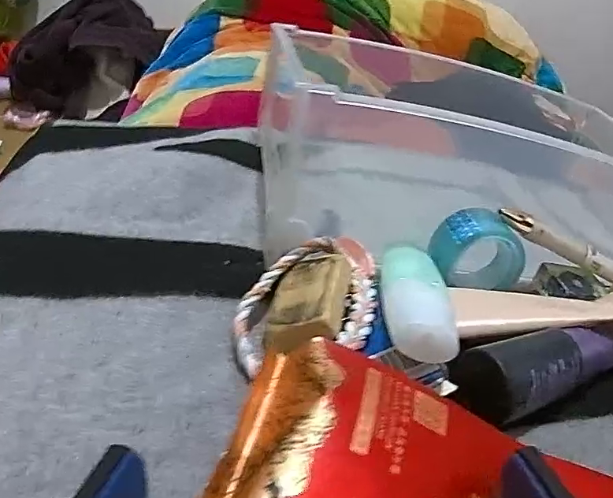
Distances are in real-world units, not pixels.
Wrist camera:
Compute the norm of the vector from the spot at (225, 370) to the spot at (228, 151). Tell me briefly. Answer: Best guess: 15.4cm.
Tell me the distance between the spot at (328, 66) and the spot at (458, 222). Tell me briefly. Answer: Somewhere around 16.4cm.
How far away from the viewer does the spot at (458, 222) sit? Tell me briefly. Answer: Approximately 18.9cm.
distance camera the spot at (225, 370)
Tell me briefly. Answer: About 14.7cm.
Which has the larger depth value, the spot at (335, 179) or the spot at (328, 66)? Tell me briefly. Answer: Farther: the spot at (328, 66)
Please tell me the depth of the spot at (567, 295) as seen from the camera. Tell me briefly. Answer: The spot at (567, 295) sits about 20.0cm away.
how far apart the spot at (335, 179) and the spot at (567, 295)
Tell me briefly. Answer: That's roughly 12.1cm.
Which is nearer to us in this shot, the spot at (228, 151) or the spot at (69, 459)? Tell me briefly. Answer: Should be the spot at (69, 459).
